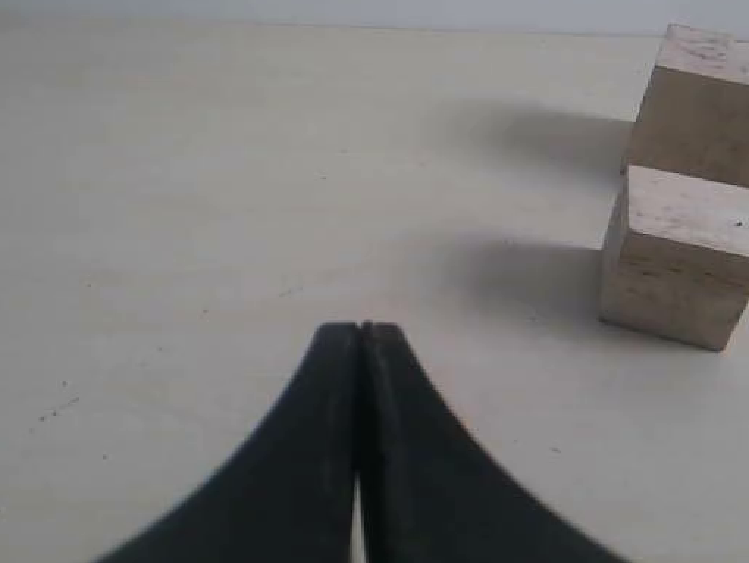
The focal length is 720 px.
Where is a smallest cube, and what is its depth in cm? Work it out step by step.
Position in the image: (682, 246)
Endpoints: (663, 335), (703, 180)
Size in pixels = √((703 − 663)² + (335 − 180)²) = 160 px
Real size ≈ 7.9 cm
Depth = focal length × real size / size in pixels = 720 × 7.9 / 160 = 35.5 cm
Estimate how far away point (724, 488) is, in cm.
28.8
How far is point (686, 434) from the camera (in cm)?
31.0
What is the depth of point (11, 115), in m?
0.517
